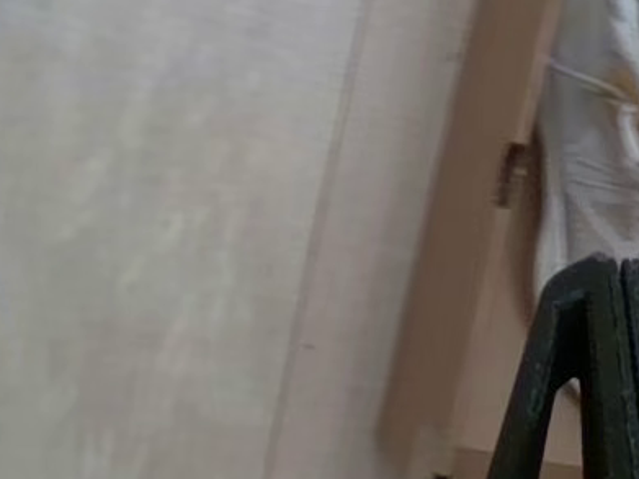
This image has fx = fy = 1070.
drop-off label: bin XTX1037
How long would a straight line from the point at (x=219, y=206) to the box at (x=474, y=277) be? I need it in m. Tell me briefly.
They're about 0.153 m apart.
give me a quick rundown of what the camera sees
A pale, mottled flat surface fills the left side, with a thin line running down it. On the right is the brown edge of what looks like a cardboard box, with whitish clear plastic inside it. A black gripper finger pokes in at the bottom right, and the shot is fairly blurry.
Which object has the greater depth, the point at (x=553, y=211) or the box at (x=474, y=277)? Tell me briefly.
The point at (x=553, y=211) is further.
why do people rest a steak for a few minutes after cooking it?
Resting helps the meat hold on to its juices when you cut it.
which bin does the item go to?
XTX1037
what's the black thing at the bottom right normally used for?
gripping and picking up objects
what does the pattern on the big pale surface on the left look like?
faint, blurry mottled streaks
What is the depth value of the point at (x=90, y=460)? I need it in m. Tell me briefly.
The point at (x=90, y=460) sits about 0.564 m away.
